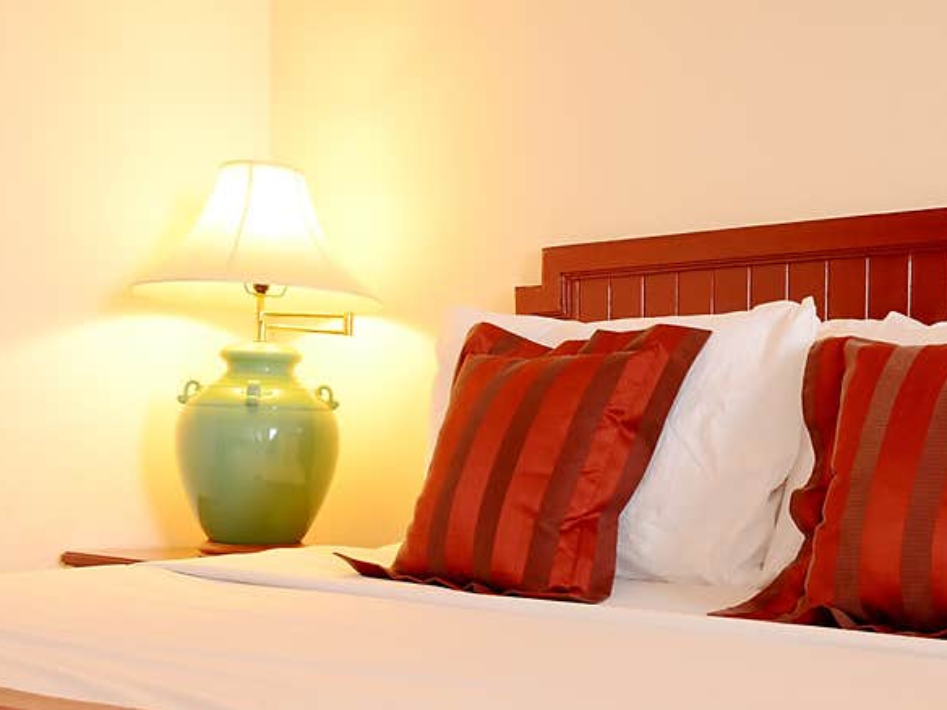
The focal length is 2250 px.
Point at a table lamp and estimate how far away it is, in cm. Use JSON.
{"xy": [260, 388], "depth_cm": 357.0}
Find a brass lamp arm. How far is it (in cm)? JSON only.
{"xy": [305, 328], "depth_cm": 389.8}
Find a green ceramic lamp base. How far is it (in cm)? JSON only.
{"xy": [257, 448], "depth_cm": 354.9}
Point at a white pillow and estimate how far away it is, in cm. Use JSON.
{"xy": [698, 438], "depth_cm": 289.8}
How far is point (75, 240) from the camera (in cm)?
367.3
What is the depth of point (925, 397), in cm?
258.0
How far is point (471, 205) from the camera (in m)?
3.702
